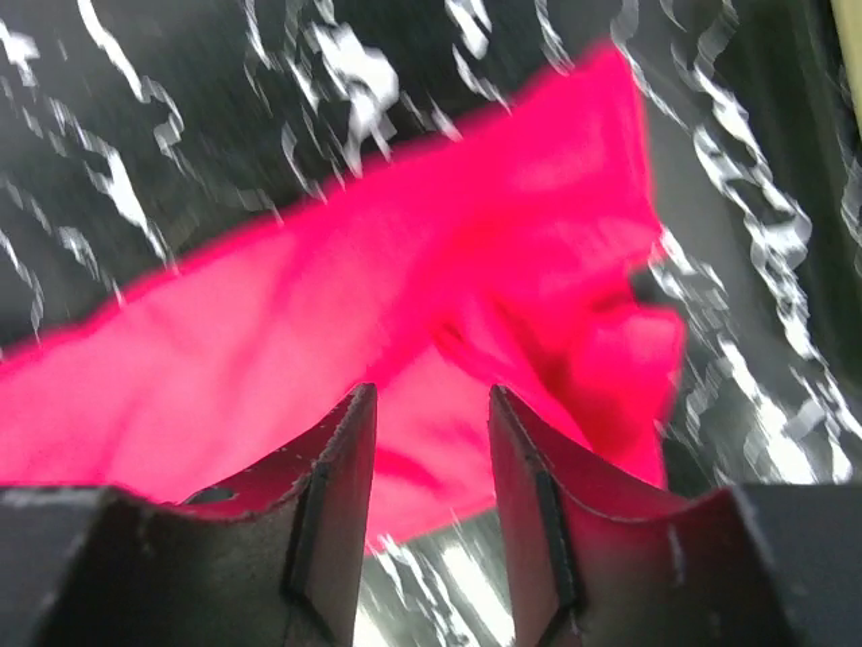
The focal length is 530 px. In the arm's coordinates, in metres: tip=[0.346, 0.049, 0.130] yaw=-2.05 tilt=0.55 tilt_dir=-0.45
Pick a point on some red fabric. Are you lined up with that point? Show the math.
Red fabric: pixel (465, 270)
Going straight down, the gripper lands at: (437, 307)
Gap right in the image ~ 0.012 m
Gap up in the image ~ 0.018 m
Image right, in the arm's axes = (cos(yaw), sin(yaw)) = (cos(-2.05), sin(-2.05)) = (-0.461, -0.887)
Image up, in the arm's axes = (-sin(yaw), cos(yaw)) = (0.887, -0.461)
Move = gap right * image right + gap up * image up = 0.012 * (-0.461, -0.887) + 0.018 * (0.887, -0.461) = (0.010, -0.019) m
Goal = tip + move = (0.346, 0.049) + (0.010, -0.019) = (0.356, 0.030) m
Distance to move = sqrt(0.010**2 + (-0.019)**2) = 0.021 m
Lined up (within 0.02 m)? 0.021 >= 0.02, so no
